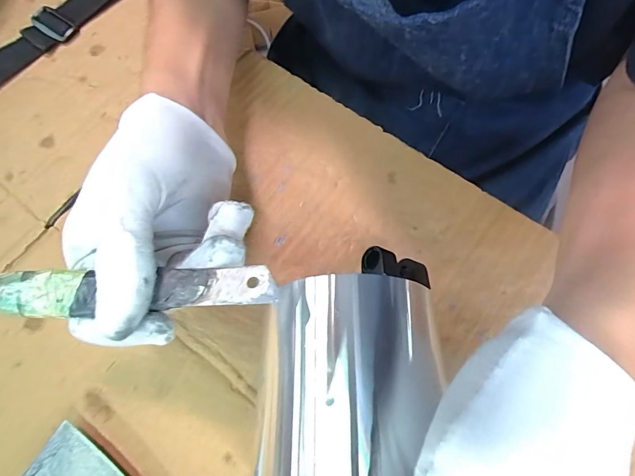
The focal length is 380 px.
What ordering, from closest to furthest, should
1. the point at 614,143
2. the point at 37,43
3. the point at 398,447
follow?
1. the point at 398,447
2. the point at 614,143
3. the point at 37,43

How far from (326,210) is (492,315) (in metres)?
0.13

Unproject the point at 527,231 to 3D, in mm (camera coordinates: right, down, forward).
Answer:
(143, -5, 259)

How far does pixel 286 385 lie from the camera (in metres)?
0.17

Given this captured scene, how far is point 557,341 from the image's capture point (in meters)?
0.12

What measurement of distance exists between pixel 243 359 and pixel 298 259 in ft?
0.24

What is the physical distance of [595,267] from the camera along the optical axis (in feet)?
0.49

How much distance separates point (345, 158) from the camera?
28.0 cm

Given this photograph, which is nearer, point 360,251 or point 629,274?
point 629,274

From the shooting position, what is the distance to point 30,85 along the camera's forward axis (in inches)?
12.13

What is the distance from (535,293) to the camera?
0.24 metres

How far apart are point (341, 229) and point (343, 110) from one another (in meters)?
0.10

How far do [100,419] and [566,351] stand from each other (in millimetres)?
245

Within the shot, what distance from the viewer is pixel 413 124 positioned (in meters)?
0.33

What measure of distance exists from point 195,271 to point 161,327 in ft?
0.09

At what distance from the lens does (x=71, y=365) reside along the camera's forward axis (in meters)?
0.24

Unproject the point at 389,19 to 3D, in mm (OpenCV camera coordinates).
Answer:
(29, -90, 156)

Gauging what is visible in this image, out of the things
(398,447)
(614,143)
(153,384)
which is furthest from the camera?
(153,384)

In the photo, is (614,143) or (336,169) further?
(336,169)

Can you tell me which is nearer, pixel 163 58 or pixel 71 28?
pixel 163 58

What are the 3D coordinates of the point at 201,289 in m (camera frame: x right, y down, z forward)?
(-0.049, 0.022, 0.162)

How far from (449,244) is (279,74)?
190mm

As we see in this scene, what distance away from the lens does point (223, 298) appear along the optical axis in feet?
0.52
